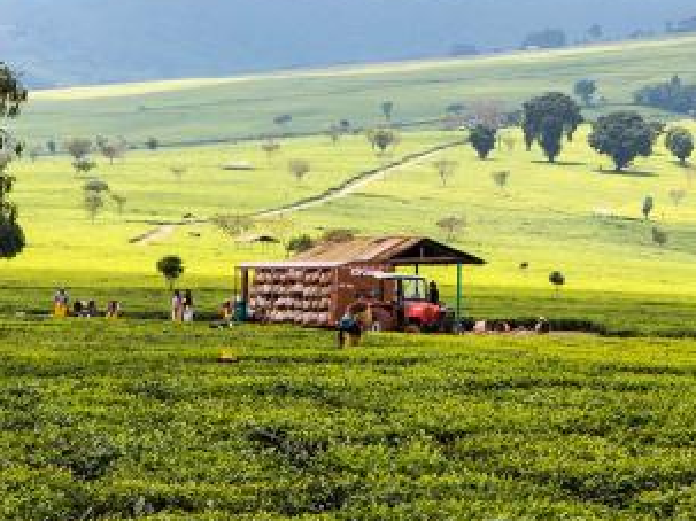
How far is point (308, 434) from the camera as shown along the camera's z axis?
3050 cm

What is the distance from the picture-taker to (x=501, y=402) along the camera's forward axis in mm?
36355

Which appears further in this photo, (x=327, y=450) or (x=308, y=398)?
(x=308, y=398)

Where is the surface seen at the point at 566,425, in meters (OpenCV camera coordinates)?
(4.33, 3.30, 32.03)

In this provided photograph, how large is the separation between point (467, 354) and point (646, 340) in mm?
20099

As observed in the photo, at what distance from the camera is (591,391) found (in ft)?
127

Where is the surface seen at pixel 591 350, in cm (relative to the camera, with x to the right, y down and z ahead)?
(881, 326, 5836)

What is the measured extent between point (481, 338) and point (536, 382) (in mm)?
24529

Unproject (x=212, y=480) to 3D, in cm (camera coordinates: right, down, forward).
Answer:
(-209, 345, 2575)

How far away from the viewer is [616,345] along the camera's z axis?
6275 centimetres

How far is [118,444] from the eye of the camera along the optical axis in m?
29.6

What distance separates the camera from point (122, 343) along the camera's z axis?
60.5 meters

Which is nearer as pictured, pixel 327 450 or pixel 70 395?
pixel 327 450

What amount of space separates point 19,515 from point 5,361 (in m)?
27.6

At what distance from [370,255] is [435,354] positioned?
28.5 m

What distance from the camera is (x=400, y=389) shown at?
3984 cm

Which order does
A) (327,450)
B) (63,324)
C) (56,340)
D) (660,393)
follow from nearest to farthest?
(327,450) < (660,393) < (56,340) < (63,324)

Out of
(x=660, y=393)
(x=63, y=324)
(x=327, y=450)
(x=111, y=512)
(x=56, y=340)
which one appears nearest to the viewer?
(x=111, y=512)

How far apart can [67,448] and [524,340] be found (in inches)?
1489

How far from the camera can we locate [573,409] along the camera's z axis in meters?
34.5

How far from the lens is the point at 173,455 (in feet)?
92.7

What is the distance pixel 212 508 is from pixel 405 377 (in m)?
19.5

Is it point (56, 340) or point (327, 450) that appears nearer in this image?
point (327, 450)
